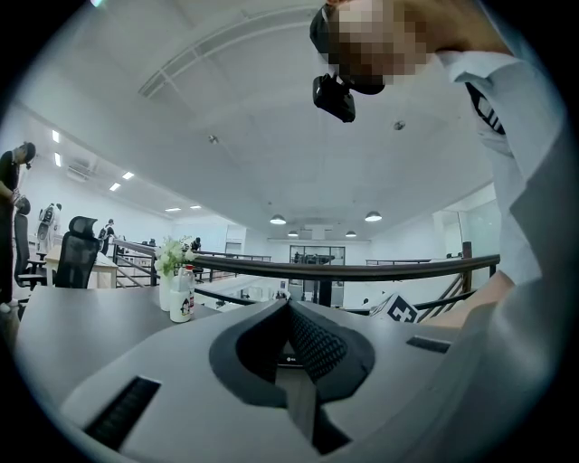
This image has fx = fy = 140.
Depth reading at the spot at pixel (224,244)? Roughly is fine.
From where the picture was taken, the spot at pixel (224,244) is about 5.5 m away.
Figure out the depth difference between the spot at pixel (363,294) and the closer spot at pixel (244,302)
Roughly is fine.
Measured from the camera, the spot at pixel (363,294) sits behind the spot at pixel (244,302) by 5.4 m.
How far off is the spot at pixel (207,113) from whoever took this picture? Roughly is fine.
The camera sees the spot at pixel (207,113) at a depth of 1.9 m.
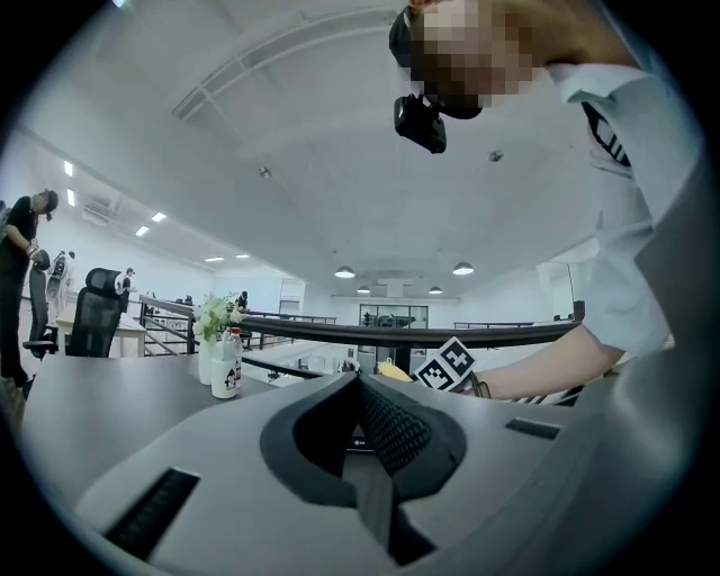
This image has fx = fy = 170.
Depth reading at the spot at pixel (398,163)? Roughly is fine.
From where the picture was taken, the spot at pixel (398,163) is about 2.4 m away.
How far off is the spot at pixel (272,190) from whoever took this picture? Roughly is fine.
The camera sees the spot at pixel (272,190) at a depth of 3.0 m.
